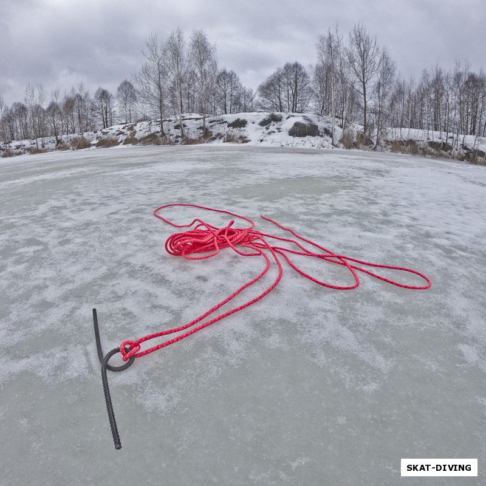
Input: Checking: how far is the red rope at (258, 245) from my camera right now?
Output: 1.060 m
